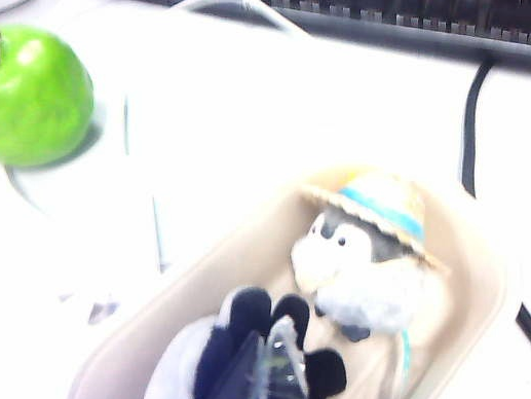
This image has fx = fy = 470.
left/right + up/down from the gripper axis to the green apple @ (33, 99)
14.0 cm left and 2.3 cm down
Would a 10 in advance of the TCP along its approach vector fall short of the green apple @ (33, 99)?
no
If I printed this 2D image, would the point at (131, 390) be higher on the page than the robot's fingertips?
no
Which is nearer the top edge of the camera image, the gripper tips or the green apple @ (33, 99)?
the green apple @ (33, 99)
